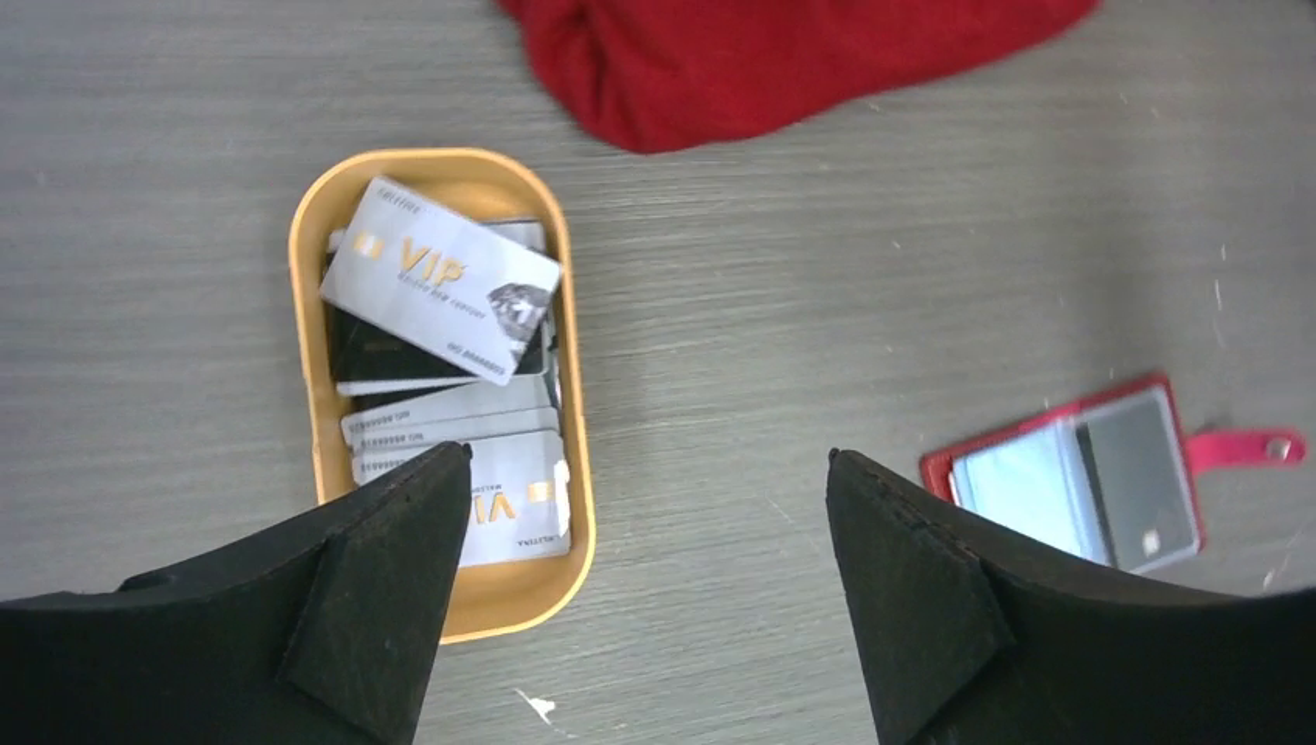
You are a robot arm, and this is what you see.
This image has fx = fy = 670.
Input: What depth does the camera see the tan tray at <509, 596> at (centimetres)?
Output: 28.5
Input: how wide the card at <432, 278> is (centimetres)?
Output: 5.4
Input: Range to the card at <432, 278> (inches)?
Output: 10.5
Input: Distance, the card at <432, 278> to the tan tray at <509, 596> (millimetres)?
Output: 137
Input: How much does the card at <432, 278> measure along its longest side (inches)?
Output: 3.4
